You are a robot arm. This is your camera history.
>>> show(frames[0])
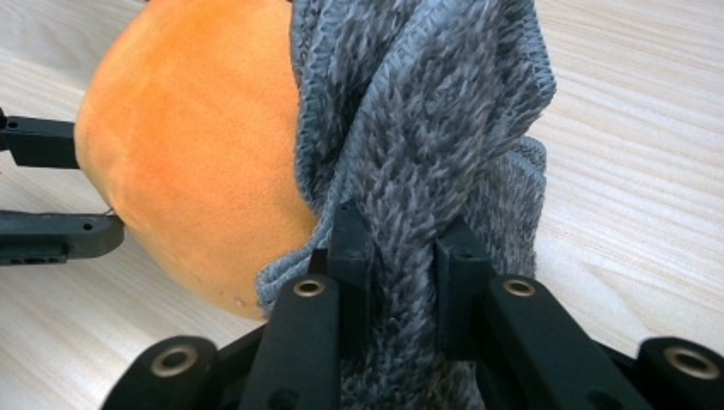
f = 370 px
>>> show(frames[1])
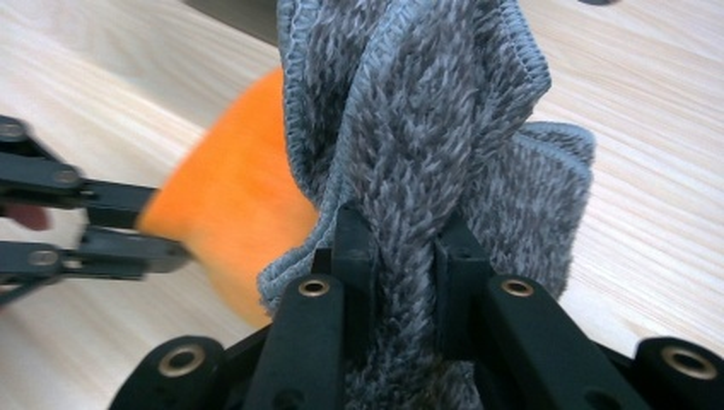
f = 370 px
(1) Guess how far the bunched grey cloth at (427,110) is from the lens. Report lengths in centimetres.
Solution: 8
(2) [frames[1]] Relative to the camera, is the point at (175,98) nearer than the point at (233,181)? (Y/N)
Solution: N
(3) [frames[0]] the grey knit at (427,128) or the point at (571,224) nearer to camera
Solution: grey knit at (427,128)
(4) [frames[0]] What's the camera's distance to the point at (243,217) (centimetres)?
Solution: 12
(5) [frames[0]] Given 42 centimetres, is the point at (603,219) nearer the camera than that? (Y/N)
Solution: Y
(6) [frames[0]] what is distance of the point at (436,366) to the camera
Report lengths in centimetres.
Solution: 8
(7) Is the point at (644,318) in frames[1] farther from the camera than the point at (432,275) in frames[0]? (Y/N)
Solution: Y
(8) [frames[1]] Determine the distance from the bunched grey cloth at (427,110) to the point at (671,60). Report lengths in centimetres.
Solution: 31
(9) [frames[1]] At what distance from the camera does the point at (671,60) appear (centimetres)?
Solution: 27
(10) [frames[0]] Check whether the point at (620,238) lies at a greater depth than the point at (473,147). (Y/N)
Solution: Y
